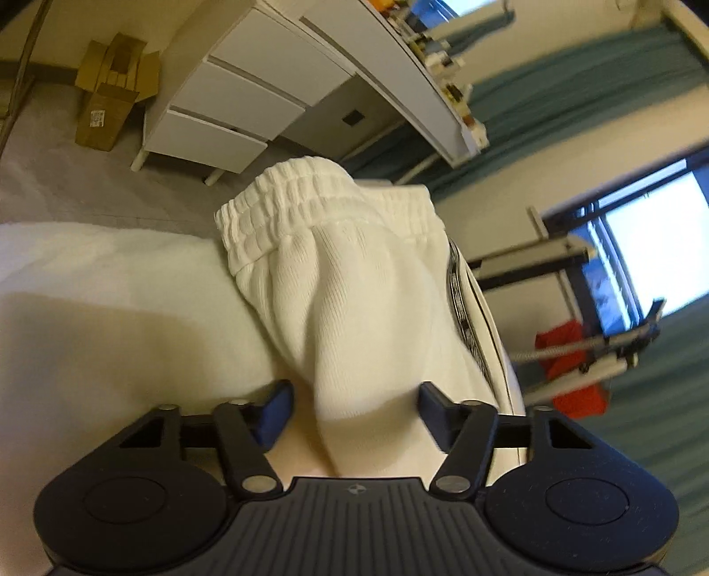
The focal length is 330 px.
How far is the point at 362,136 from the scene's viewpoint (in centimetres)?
163.8

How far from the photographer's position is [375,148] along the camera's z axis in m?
1.653

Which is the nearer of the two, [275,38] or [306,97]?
[275,38]

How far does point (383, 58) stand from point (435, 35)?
0.721m

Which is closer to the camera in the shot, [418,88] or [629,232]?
[418,88]

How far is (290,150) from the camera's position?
1568mm

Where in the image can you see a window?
(656, 248)

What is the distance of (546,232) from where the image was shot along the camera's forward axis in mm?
1436

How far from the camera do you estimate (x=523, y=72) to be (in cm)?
124.0

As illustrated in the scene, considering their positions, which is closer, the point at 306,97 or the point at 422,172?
the point at 306,97

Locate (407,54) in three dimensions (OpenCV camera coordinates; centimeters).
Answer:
(13.7, -71.3, 72.1)

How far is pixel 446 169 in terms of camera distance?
154.8cm

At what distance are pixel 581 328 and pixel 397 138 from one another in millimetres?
1296

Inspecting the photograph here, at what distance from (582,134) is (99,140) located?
2.039 metres

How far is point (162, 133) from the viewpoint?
0.688 meters

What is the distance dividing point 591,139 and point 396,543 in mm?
1881

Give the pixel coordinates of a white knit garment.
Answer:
[355,284]

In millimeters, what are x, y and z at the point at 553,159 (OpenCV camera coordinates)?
(990, -750, 1342)

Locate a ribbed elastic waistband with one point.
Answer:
[306,200]

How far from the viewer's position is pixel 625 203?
1.251 m
